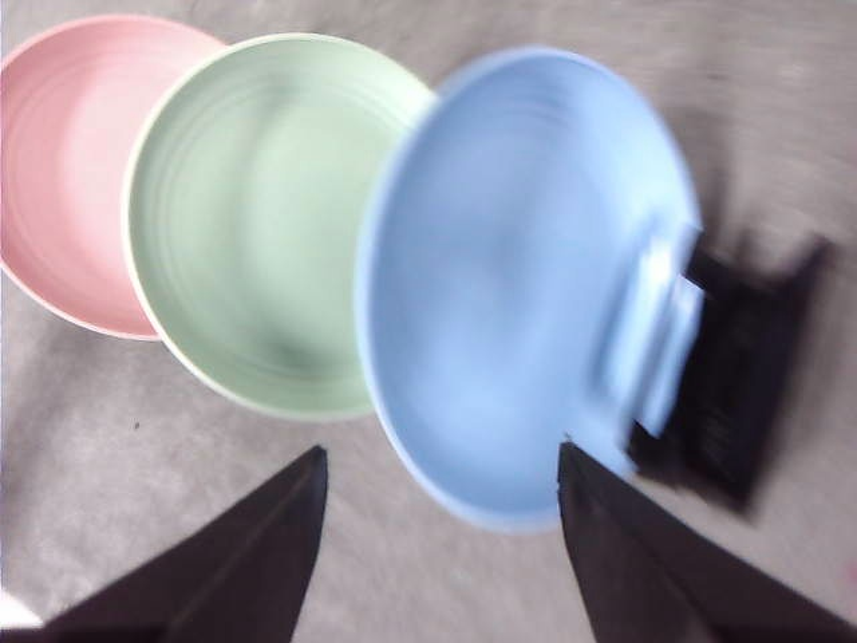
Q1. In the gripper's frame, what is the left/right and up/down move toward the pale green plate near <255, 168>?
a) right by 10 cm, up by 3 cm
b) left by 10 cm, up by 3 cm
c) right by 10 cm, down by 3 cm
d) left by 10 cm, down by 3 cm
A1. b) left by 10 cm, up by 3 cm

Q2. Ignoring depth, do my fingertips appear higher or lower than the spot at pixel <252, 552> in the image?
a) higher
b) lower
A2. a) higher

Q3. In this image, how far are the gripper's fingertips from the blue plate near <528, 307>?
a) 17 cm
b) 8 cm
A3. a) 17 cm

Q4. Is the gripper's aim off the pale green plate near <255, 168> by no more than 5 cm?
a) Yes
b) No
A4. b) No

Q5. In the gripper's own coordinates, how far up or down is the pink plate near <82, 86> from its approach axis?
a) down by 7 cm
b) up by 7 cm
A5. b) up by 7 cm

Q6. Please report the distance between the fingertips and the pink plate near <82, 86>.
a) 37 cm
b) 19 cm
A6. a) 37 cm

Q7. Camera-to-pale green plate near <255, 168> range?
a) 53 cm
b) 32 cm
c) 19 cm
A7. b) 32 cm

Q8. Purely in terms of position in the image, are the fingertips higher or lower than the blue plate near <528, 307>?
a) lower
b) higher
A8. a) lower

